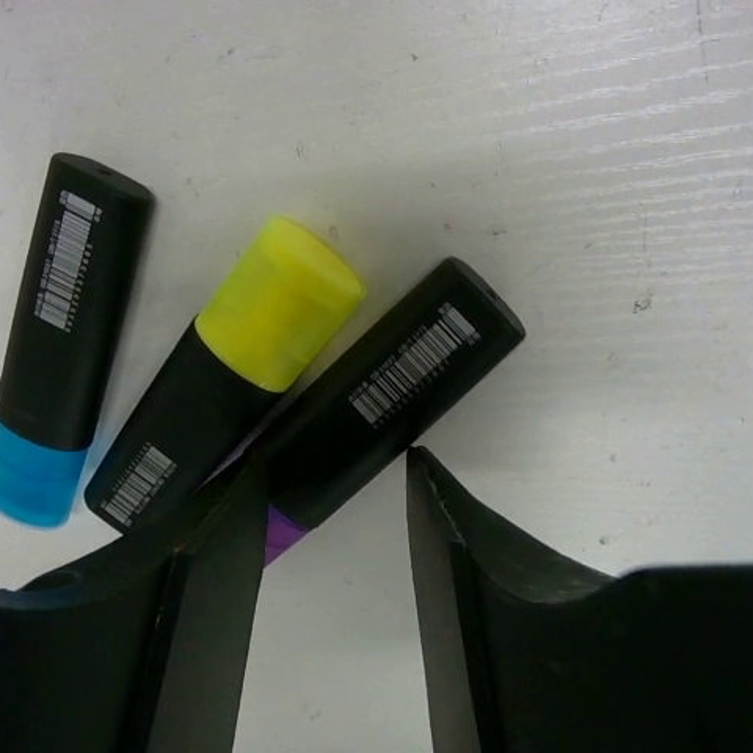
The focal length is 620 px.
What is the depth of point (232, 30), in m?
0.123
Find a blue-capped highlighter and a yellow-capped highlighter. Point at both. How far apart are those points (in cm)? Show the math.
Blue-capped highlighter: at (93, 218), depth ~ 13.4 cm
Yellow-capped highlighter: at (291, 291), depth ~ 13.0 cm
Difference across the image ~ 4.7 cm
Depth difference = 13.4 - 13.0 = 0.4 cm
Total distance = sqrt(difference across the image**2 + depth difference**2) = sqrt(4.7**2 + 0.4**2) = 4.7 cm
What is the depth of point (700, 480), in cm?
14.4
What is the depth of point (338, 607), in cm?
18.6
